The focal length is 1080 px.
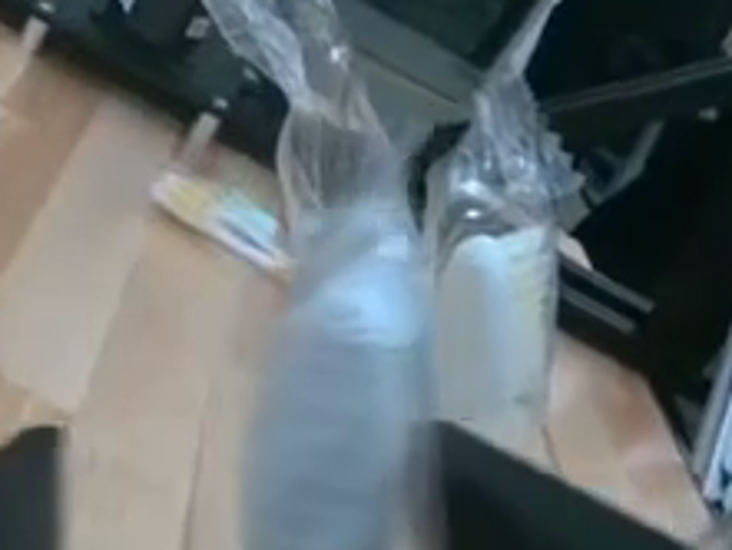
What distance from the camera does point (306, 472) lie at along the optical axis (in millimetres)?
112

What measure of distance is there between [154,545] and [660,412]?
40.9 centimetres

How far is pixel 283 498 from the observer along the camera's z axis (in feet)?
0.368

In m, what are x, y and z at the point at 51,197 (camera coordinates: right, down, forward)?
(-0.135, -0.034, 0.446)

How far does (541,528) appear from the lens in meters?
0.083

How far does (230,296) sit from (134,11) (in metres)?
0.204

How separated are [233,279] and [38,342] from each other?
13.4 cm

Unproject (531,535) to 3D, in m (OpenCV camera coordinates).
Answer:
(0.012, 0.019, 0.083)

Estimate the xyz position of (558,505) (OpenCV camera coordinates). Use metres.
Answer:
(0.014, 0.018, 0.088)

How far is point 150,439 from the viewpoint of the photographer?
355 mm

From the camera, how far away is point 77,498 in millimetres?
310

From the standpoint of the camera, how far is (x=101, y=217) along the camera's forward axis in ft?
1.503

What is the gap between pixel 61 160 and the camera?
0.481m

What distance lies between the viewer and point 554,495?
0.091 m

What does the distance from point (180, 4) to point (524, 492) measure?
0.529 metres

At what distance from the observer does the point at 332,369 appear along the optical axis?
11.2cm
